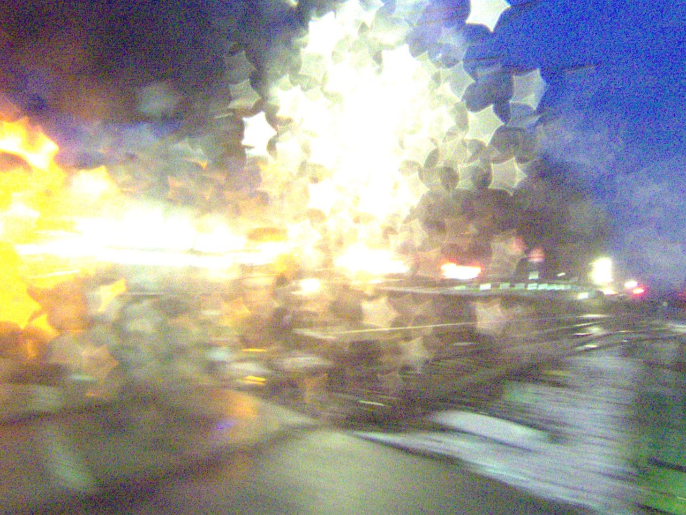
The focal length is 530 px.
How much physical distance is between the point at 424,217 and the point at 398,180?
95.3 ft

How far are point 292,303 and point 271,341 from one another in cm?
75

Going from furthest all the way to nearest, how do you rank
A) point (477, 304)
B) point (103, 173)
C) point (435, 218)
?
point (435, 218) > point (103, 173) > point (477, 304)

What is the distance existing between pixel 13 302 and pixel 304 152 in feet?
16.4

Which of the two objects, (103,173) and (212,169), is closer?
(212,169)

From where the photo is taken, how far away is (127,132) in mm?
31196

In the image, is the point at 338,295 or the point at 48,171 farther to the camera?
the point at 48,171

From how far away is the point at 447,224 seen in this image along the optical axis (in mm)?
62458

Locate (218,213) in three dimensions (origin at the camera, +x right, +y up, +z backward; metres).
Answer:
(-7.96, 2.68, -33.33)

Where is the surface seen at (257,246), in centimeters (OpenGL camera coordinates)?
(-242, 30, -1478)

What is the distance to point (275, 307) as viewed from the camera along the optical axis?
9.17m

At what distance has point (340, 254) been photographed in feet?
42.7

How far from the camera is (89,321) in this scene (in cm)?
705

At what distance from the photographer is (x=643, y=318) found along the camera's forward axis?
746 centimetres

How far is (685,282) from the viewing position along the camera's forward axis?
404 cm

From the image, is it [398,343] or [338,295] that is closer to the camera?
[398,343]

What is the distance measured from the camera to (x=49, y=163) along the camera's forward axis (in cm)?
2735

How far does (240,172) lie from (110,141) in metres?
9.74

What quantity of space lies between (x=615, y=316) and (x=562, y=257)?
31.2 m

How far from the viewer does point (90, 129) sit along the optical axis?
3294 cm

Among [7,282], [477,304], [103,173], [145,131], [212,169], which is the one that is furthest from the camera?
[145,131]

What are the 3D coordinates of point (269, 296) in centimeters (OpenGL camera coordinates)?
(-158, -79, -1117)

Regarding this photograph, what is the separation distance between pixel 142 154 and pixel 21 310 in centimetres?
2245
